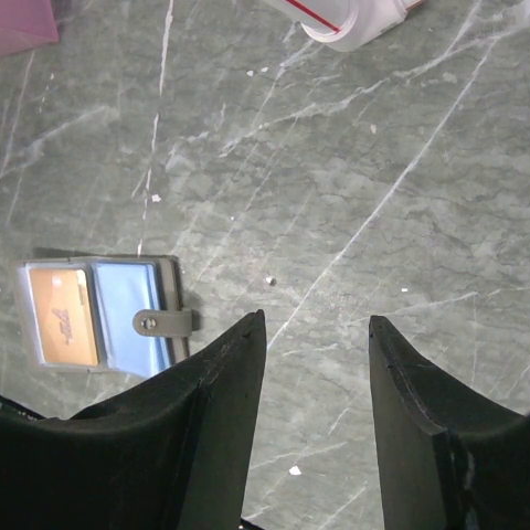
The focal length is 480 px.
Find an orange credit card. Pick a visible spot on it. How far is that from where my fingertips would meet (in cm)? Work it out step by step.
Where the fingertips would meet: pixel (314, 323), depth ≈ 14.9 cm
Orange credit card: pixel (60, 284), depth ≈ 39.9 cm
Forward = object depth - fingertip depth = 39.9 - 14.9 = 25.0 cm
Right of the fingertips ≈ -22.3 cm
Down from the fingertips ≈ -0.1 cm
Total distance = √(forward² + right² + down²) = √(25.0² + (-22.3)² + (-0.1)²) = 33.5 cm
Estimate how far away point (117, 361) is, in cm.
40.9
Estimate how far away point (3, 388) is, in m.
0.482
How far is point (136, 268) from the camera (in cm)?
37.6
